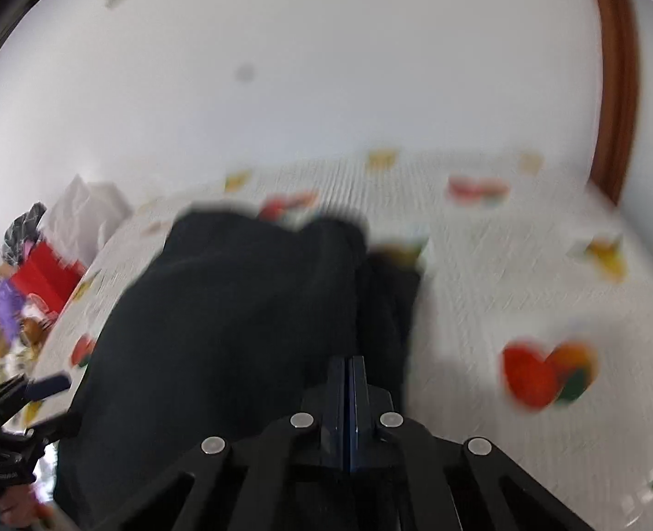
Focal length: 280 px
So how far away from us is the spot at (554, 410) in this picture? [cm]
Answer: I'd estimate 12 cm.
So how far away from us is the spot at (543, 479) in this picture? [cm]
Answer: That's 9 cm.
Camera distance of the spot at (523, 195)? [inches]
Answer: 11 in, roughly.
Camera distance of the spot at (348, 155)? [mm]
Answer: Somewhere near 436 mm.
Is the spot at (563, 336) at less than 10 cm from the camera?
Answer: no
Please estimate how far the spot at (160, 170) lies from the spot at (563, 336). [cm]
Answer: It's about 65 cm.
